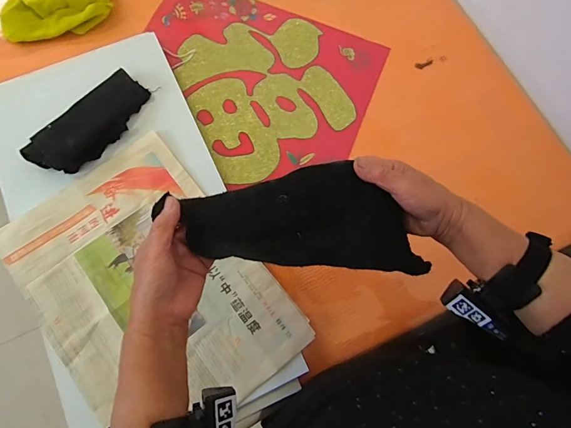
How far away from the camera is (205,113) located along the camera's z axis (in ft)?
1.94

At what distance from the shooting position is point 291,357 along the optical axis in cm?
47.4

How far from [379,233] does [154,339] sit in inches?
8.71

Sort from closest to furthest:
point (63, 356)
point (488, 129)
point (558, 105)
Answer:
point (63, 356), point (558, 105), point (488, 129)

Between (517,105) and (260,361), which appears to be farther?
(517,105)

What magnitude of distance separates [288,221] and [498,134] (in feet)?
1.76

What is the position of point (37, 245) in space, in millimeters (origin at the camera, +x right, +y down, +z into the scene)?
(-352, 45, 508)

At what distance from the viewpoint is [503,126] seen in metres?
0.66

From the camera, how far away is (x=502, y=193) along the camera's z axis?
2.318 feet

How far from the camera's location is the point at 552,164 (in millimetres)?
623

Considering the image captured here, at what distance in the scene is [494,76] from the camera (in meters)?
0.65

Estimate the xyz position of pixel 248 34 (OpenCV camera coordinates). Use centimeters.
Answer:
(-6.6, -32.1, 63.9)

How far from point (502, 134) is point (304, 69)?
384 millimetres

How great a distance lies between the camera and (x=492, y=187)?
714 millimetres

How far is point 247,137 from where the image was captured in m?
0.58

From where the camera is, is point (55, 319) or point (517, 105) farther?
point (517, 105)

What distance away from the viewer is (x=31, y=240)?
1.667 feet

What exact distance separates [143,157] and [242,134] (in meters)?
0.16

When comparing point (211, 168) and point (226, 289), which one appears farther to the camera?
point (211, 168)

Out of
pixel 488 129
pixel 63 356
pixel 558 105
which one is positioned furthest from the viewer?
pixel 488 129

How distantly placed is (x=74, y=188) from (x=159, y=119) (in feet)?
0.53

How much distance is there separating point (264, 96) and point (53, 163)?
0.33 meters

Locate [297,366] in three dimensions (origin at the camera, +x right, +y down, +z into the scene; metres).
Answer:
(0.016, 0.203, 0.476)
